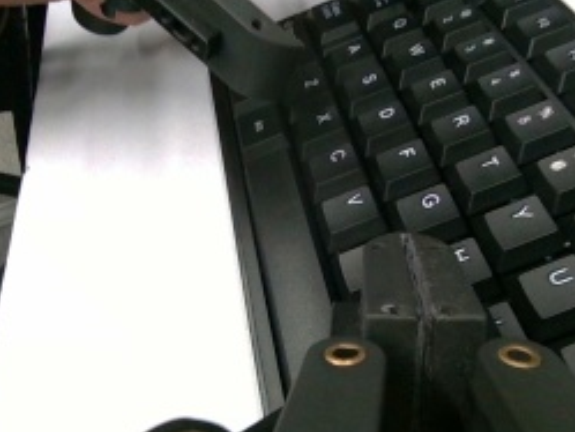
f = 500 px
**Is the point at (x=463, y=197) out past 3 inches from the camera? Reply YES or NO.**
YES.

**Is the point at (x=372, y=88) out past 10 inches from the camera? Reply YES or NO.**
NO.

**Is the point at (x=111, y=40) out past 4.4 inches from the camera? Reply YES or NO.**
YES.

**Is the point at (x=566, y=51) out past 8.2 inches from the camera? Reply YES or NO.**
NO.

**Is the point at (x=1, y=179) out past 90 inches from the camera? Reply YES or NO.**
NO.

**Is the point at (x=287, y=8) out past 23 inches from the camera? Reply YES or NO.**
NO.

